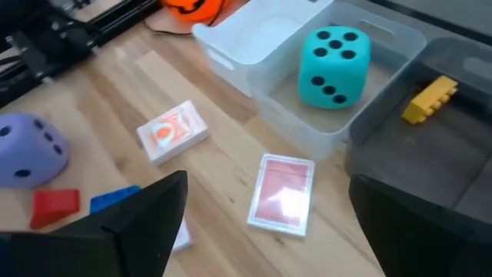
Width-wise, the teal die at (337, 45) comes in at 7.9cm.
